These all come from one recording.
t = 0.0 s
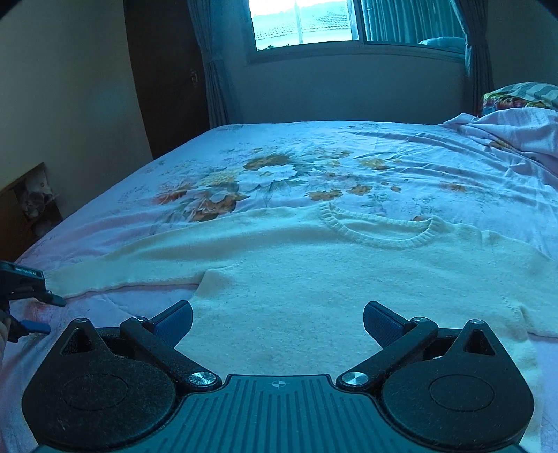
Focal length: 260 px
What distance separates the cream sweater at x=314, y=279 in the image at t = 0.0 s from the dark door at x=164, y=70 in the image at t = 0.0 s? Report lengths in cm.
Around 247.0 centimeters.
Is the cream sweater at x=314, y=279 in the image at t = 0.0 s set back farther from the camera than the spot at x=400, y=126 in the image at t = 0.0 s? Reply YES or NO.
NO.
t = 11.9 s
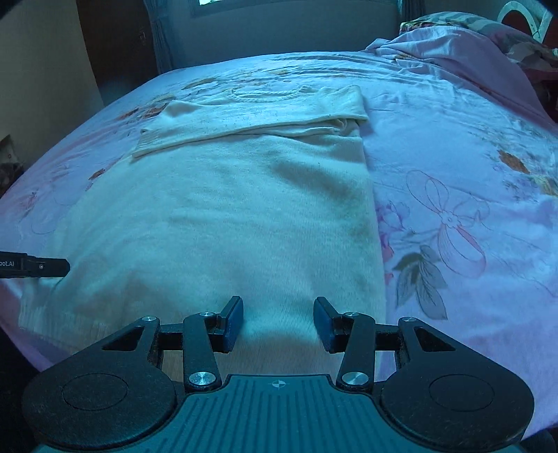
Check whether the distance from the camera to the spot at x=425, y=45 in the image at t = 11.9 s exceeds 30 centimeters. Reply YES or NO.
YES.
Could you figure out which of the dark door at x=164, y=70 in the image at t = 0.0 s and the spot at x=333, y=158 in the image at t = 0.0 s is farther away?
The dark door at x=164, y=70 in the image at t = 0.0 s.
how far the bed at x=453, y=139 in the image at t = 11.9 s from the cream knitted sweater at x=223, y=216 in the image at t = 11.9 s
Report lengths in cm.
Around 33.7 centimeters.
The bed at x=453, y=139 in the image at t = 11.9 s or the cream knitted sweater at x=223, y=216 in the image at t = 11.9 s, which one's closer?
The cream knitted sweater.
